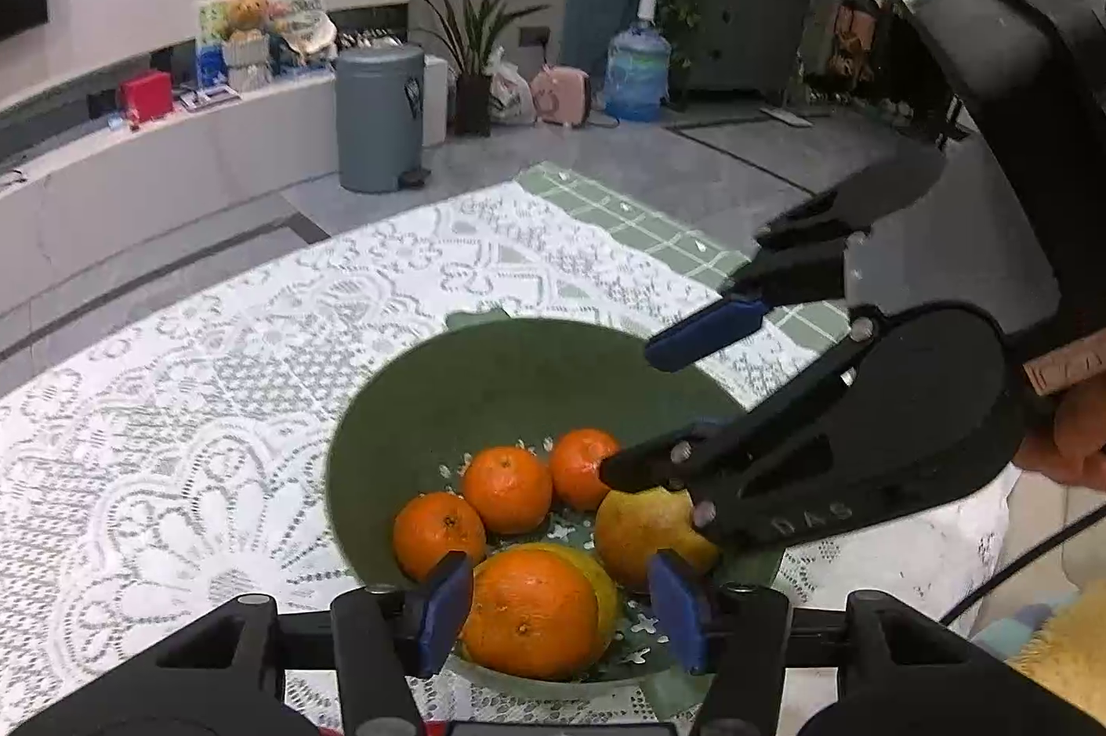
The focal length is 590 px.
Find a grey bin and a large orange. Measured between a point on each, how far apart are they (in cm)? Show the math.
Grey bin: at (376, 79), depth ≈ 127.0 cm
Large orange: at (507, 486), depth ≈ 28.6 cm
Offset in the image plane ≈ 102.2 cm
Depth offset = 127.0 - 28.6 = 98.4 cm
Distance = √(offset in the image plane² + depth offset²) = √(102.2² + 98.4²) = 141.9 cm
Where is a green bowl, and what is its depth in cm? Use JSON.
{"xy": [498, 380], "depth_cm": 31.7}
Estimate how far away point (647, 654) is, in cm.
26.6
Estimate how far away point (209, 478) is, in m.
0.305
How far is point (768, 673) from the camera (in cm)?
7.3
